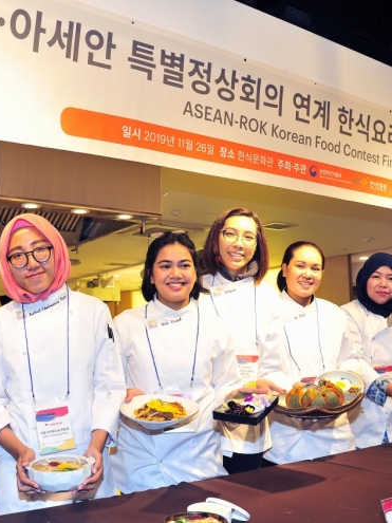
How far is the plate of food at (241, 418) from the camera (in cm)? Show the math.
Endpoints: (213, 410), (269, 413)
Physical span ~ 18.9 cm
Span in pixels = sqrt((269 - 213)**2 + (413 - 410)**2) = 56 px
Focal length ~ 600 px
Distance from the camera = focal length * physical span / span in pixels = 600 * 18.9 / 56 = 202.5 cm
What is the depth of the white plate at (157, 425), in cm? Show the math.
Endpoints: (120, 412), (198, 412)
Physical span ~ 26.4 cm
Span in pixels = 198 - 120 = 78 px
Distance from the camera = focal length * physical span / span in pixels = 600 * 26.4 / 78 = 203.1 cm
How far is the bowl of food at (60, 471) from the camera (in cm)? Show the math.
Endpoints: (26, 468), (94, 462)
Physical span ~ 18.4 cm
Span in pixels = sqrt((94 - 26)**2 + (468 - 462)**2) = 68 px
Distance from the camera = focal length * physical span / span in pixels = 600 * 18.4 / 68 = 162.4 cm
